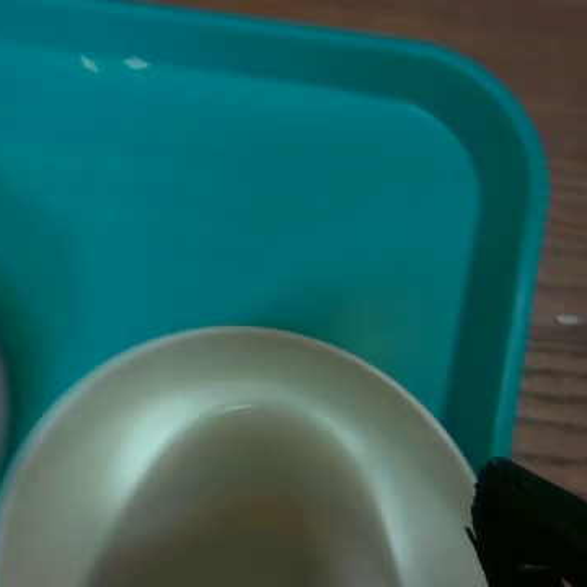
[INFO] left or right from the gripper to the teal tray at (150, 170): left
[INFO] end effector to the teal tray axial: 0.12 m
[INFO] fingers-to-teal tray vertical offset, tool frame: 0.03 m up
